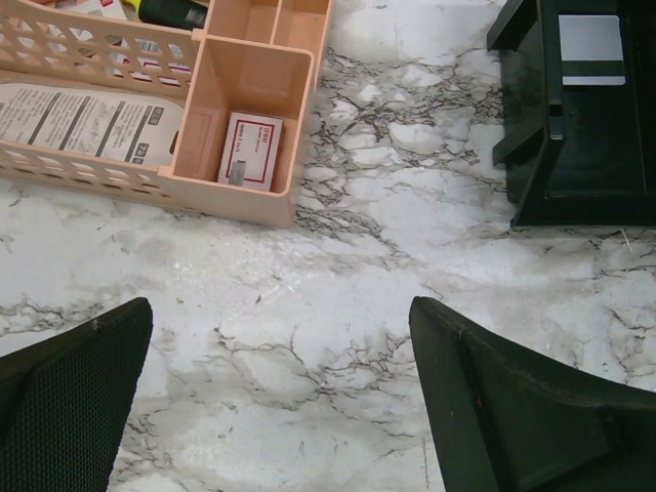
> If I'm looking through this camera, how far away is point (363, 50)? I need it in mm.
341 mm
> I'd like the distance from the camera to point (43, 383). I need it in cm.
8.2 cm
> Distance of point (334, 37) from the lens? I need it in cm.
34.2 cm
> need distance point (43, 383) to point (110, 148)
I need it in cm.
24.8 cm
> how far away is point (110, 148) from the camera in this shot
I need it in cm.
29.2 cm
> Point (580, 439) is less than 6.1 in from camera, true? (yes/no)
Yes
